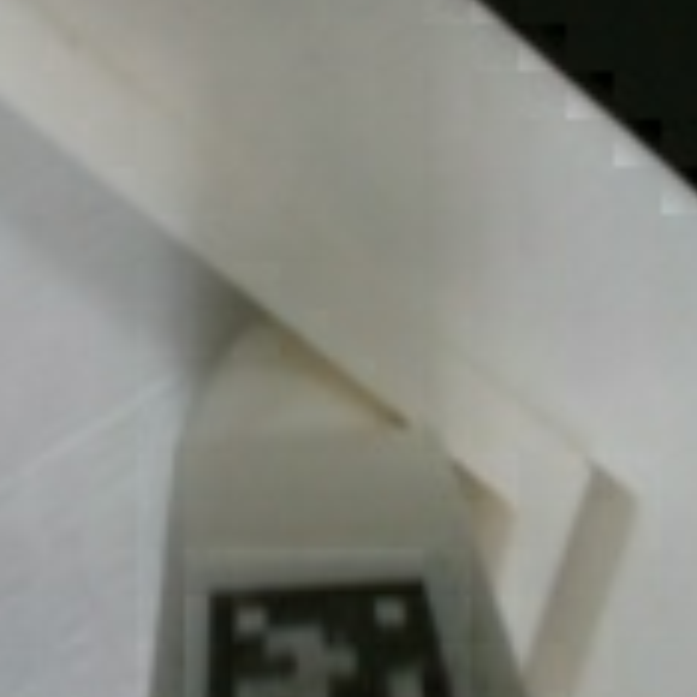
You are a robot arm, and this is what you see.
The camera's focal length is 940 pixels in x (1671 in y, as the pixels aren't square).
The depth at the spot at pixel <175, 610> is 0.08 meters.
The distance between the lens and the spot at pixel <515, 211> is 0.10 meters.
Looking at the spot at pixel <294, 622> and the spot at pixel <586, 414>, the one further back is the spot at pixel <586, 414>.
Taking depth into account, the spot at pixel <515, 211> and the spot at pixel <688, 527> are 0.03 meters apart.
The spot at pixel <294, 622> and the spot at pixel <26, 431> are 0.06 meters apart.
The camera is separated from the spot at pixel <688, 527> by 0.11 meters.
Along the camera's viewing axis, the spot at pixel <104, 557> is 0.13 meters out.
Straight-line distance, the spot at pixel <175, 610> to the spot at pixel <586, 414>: 0.05 meters.
